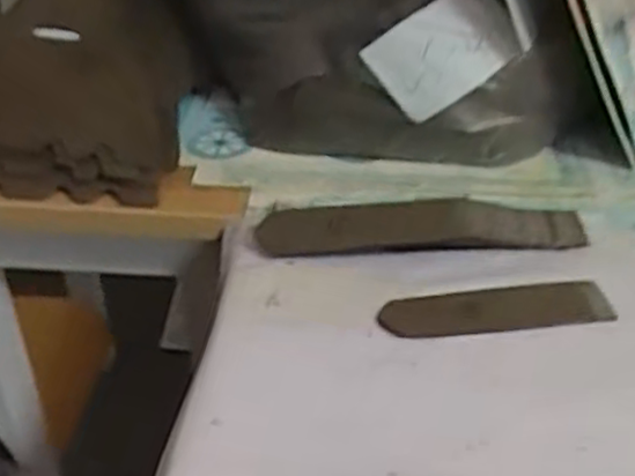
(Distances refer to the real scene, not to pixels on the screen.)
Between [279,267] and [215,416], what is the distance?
4.10 inches

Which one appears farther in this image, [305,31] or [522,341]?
[305,31]

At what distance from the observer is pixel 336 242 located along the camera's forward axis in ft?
1.42

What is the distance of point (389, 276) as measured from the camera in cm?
42.6

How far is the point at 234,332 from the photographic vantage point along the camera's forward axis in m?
0.38

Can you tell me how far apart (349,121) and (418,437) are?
0.22m

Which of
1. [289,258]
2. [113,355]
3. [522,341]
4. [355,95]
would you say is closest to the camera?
[522,341]

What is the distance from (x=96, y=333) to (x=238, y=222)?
1.03 meters

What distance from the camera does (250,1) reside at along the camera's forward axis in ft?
1.85

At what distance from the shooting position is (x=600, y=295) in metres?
0.41

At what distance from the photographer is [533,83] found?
0.51 metres

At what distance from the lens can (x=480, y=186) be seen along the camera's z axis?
0.49 metres

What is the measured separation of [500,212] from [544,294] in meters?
0.06

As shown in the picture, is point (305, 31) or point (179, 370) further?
point (179, 370)

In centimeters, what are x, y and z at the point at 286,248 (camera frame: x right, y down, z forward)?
(-1.6, 0.6, 43.0)

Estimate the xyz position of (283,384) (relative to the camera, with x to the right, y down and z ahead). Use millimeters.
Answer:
(-14, 61, 352)

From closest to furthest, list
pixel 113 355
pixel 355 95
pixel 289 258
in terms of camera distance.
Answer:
pixel 289 258 < pixel 355 95 < pixel 113 355

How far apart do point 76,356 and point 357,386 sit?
1.17 metres

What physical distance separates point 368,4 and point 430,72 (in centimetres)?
6.6

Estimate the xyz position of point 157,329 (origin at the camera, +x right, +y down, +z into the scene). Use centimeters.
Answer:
(-28.3, 16.3, 150.5)

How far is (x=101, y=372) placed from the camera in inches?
56.96

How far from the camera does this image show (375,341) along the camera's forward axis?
1.249 ft
